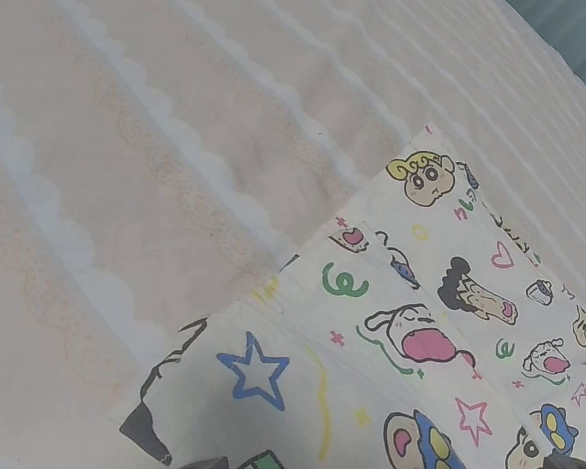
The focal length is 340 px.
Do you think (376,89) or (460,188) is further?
(376,89)

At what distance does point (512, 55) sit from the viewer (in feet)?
1.795

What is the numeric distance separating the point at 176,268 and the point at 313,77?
18.1cm

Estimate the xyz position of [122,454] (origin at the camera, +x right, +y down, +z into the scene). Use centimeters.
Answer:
(-6.6, 7.4, 10.6)

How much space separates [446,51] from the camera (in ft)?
1.303

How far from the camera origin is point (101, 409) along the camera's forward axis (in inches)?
4.43

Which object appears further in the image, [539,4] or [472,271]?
[539,4]

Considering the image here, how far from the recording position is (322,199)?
20.1cm

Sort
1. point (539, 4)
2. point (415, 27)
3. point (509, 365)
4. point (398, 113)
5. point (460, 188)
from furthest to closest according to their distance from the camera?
point (539, 4) → point (415, 27) → point (398, 113) → point (460, 188) → point (509, 365)

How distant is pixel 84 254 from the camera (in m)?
0.140

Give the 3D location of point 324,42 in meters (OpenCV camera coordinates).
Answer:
(0.021, -0.169, 0.290)

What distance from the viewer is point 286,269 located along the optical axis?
16.5 cm

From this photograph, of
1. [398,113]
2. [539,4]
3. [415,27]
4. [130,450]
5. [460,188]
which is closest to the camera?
[130,450]

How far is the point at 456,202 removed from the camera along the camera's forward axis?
9.07 inches

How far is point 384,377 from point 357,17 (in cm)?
36.0

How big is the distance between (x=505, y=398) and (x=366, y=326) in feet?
0.329

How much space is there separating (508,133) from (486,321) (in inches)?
10.83

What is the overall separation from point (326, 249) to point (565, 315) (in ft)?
0.720

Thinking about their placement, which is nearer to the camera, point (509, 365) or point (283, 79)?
point (509, 365)

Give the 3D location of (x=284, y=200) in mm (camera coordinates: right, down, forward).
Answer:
(-5, -19, 191)

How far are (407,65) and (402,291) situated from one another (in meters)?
0.262

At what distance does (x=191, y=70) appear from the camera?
21.7cm

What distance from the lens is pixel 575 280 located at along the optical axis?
0.265 metres
